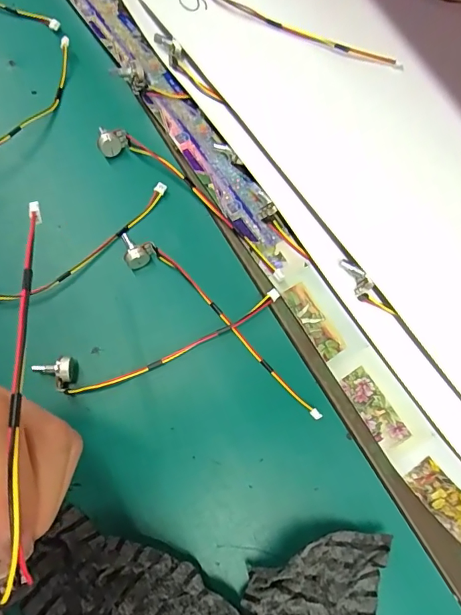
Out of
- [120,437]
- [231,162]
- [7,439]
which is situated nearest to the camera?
[7,439]

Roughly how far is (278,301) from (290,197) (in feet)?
0.248

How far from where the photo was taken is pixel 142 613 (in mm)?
253

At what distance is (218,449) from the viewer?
0.292 m

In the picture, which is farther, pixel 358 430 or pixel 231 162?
pixel 231 162

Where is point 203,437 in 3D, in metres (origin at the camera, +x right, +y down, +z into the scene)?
(-0.018, 0.086, 0.293)

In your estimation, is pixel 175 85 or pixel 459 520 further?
pixel 175 85

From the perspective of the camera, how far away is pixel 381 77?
0.318 metres

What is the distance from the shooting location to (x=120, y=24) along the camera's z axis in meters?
0.346

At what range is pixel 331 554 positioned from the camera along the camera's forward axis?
0.866 ft

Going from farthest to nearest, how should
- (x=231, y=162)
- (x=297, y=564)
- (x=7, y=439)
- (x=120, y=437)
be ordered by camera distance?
(x=231, y=162) → (x=120, y=437) → (x=297, y=564) → (x=7, y=439)

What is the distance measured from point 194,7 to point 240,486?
342mm

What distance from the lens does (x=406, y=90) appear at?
32.2 centimetres

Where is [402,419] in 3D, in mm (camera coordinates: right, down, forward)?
(111, 72, 291)

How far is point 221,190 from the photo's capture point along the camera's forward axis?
0.317m

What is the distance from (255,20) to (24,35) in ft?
0.621

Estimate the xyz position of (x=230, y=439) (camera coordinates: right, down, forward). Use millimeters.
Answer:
(0, 87, 295)

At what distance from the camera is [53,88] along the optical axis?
33.8cm

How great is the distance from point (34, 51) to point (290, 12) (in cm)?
20.5

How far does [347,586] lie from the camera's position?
0.259 meters

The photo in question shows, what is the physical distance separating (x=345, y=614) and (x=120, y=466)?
0.157 m

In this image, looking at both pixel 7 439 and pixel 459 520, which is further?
pixel 459 520

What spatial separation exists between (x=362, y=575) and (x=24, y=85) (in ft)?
1.371
